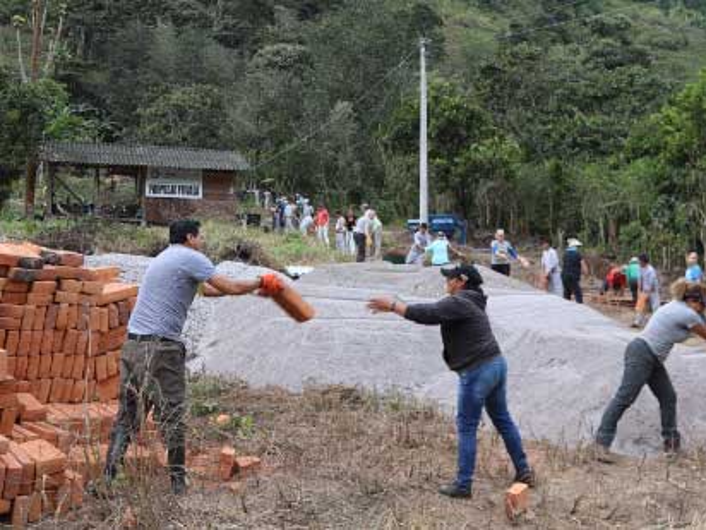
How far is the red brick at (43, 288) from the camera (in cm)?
650.8
